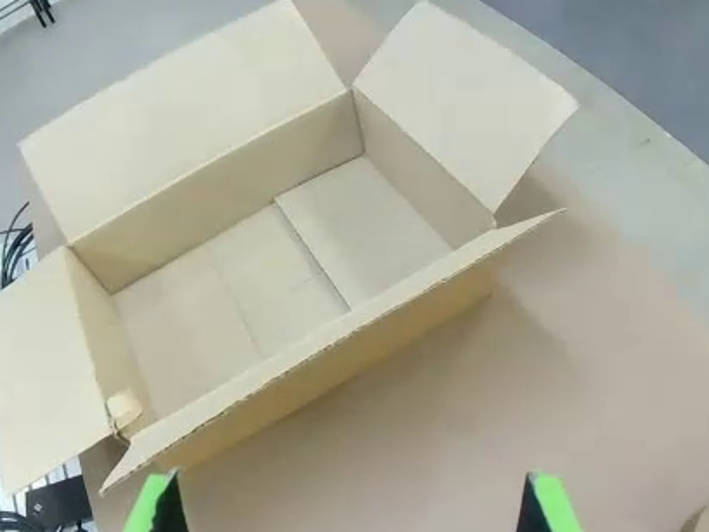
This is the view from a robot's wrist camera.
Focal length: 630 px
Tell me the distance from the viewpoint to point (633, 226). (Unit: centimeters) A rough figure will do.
Point (633, 226) sits about 168 cm away.
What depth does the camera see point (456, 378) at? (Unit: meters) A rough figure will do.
Depth: 0.54 m.
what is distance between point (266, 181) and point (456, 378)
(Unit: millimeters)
Looks like 309 mm.
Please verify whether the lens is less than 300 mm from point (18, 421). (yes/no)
No
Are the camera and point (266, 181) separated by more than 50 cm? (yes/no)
Yes
